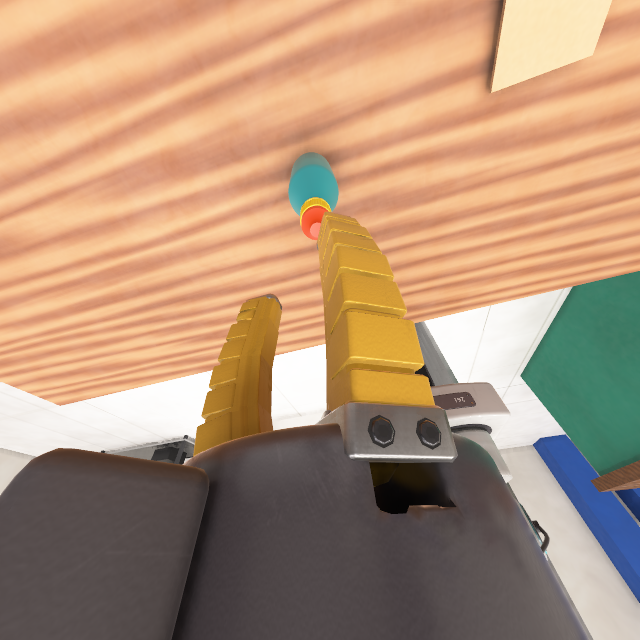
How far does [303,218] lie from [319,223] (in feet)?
0.053

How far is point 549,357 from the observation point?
1.825 metres

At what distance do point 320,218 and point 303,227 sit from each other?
0.016 metres

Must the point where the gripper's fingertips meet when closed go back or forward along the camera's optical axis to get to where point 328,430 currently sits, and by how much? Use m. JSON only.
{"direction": "back", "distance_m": 0.101}

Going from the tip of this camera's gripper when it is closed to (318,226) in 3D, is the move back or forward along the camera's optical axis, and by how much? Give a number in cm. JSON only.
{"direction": "forward", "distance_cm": 3.6}

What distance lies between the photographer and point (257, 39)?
9.04 inches

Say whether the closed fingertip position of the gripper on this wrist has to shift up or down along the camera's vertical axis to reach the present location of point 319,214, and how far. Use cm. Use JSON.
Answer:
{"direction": "up", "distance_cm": 6.7}

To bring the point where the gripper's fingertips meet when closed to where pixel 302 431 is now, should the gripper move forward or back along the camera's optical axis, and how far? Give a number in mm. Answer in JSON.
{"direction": "back", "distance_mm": 101}

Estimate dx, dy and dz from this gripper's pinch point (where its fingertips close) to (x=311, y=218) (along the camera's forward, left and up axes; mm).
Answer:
(38, 6, 64)

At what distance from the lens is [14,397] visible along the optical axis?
80.55 inches

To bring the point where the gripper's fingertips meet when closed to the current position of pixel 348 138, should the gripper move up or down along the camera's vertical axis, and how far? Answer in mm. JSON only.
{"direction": "up", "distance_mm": 214}

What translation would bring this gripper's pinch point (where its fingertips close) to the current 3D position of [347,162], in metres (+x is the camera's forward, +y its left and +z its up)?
(0.165, -0.038, 0.196)

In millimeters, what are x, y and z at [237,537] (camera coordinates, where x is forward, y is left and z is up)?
(31, 11, -30)

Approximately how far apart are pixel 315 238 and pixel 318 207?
24mm

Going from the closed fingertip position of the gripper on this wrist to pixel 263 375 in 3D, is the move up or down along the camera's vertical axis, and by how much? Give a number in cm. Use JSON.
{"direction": "down", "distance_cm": 4.2}

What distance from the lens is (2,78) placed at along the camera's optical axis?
0.239 m

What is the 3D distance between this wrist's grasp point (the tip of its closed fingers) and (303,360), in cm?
179.0

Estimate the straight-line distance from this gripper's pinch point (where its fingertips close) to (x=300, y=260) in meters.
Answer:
0.278

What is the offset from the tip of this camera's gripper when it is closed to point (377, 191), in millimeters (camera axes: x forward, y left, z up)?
(191, -85, 172)

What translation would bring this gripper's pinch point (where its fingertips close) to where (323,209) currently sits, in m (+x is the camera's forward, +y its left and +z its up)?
(0.038, -0.004, 0.071)
